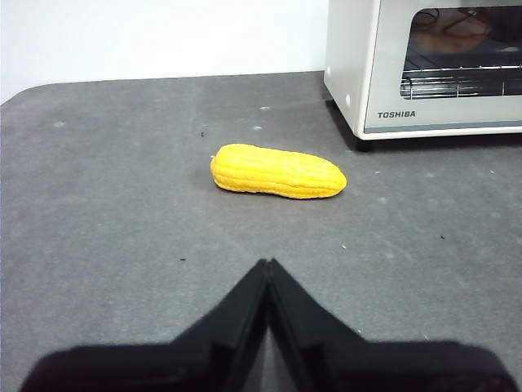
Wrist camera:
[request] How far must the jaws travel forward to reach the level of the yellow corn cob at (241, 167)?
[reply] 23.7 centimeters
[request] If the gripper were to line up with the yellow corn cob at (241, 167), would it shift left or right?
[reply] left
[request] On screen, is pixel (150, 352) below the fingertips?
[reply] yes
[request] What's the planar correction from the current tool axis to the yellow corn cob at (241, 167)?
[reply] 2.5 centimeters left; 2.7 centimeters down
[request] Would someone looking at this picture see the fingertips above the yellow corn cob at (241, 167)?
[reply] no
